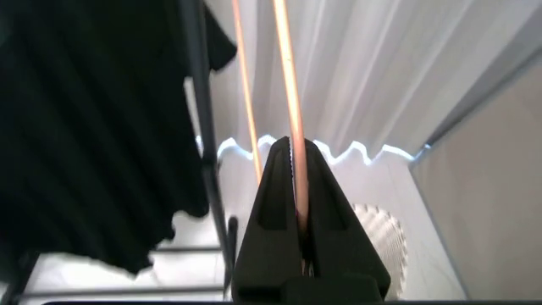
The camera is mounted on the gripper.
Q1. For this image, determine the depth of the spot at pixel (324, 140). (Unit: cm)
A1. 130.9 centimetres

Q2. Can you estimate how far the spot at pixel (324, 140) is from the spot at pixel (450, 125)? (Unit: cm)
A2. 55.3 centimetres

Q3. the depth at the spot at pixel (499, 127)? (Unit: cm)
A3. 95.1 centimetres

